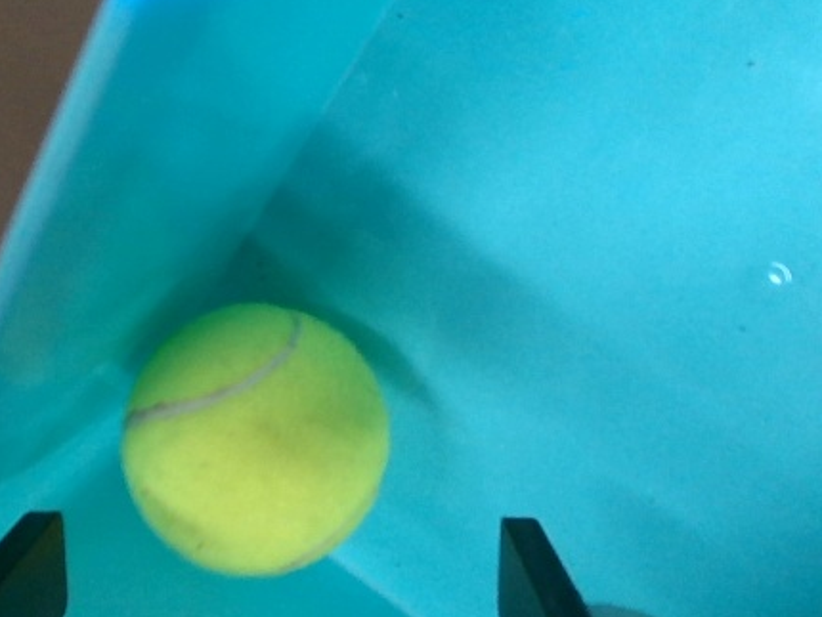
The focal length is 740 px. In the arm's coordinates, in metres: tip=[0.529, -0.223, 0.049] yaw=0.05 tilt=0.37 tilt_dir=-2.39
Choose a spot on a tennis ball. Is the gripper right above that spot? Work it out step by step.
Tennis ball: pixel (253, 451)
Going straight down, the gripper lands at: (288, 533)
Gap right in the image: about -0.008 m
Gap up in the image: about 0.019 m
Image right, in the arm's axes = (cos(yaw), sin(yaw)) = (cos(0.05), sin(0.05)) = (0.999, 0.050)
Image up, in the arm's axes = (-sin(yaw), cos(yaw)) = (-0.050, 0.999)
Move = gap right * image right + gap up * image up = -0.008 * (0.999, 0.050) + 0.019 * (-0.050, 0.999) = (-0.009, 0.019) m
New position = tip + move = (0.529, -0.223) + (-0.009, 0.019) = (0.520, -0.204) m
Distance to move = sqrt((-0.009)^2 + 0.019^2) = 0.021 m
Lined up (within 0.02 m)? 0.021 >= 0.02, so no
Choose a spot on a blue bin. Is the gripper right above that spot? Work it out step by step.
Blue bin: pixel (555, 98)
Going straight down, the gripper lands at: (288, 533)
Gap right in the image: about 0.049 m
Gap up in the image: about 0.091 m
Image right, in the arm's axes = (cos(yaw), sin(yaw)) = (cos(0.05), sin(0.05)) = (0.999, 0.050)
Image up, in the arm's axes = (-sin(yaw), cos(yaw)) = (-0.050, 0.999)
Move = gap right * image right + gap up * image up = 0.049 * (0.999, 0.050) + 0.091 * (-0.050, 0.999) = (0.044, 0.093) m
New position = tip + move = (0.529, -0.223) + (0.044, 0.093) = (0.573, -0.130) m
Distance to move = sqrt(0.044^2 + 0.093^2) = 0.103 m
Lined up (within 0.02 m)? 0.103 >= 0.02, so no
